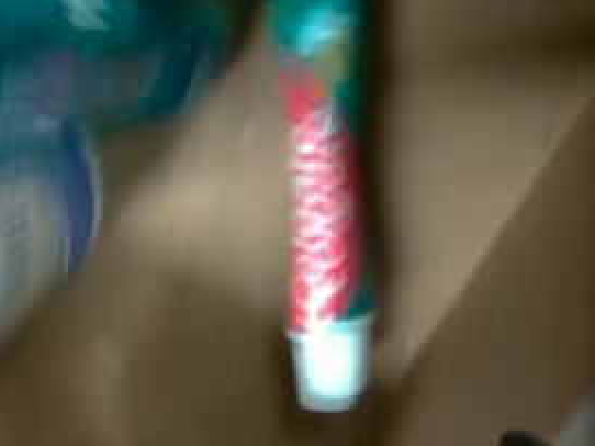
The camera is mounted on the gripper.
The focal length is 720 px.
depth of the point at <442, 126> relative to the point at <23, 183>, how much more
a. 180 mm
b. 374 mm
c. 87 mm
d. 42 mm
d. 42 mm
depth of the point at <3, 405> relative to the point at <253, 12>, how much more
a. 24 mm
b. 45 mm
c. 83 mm
b. 45 mm
what depth is the point at <444, 172> at
a. 199 mm
b. 332 mm
a. 199 mm
